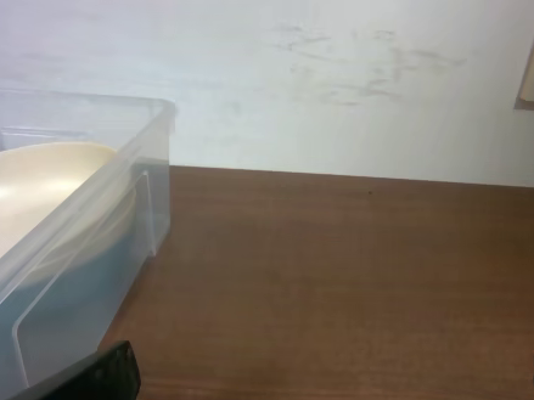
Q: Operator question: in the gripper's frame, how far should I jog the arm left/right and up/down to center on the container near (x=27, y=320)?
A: left by 15.0 centimetres, down by 5.7 centimetres
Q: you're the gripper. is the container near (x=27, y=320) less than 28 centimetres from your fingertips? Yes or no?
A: yes
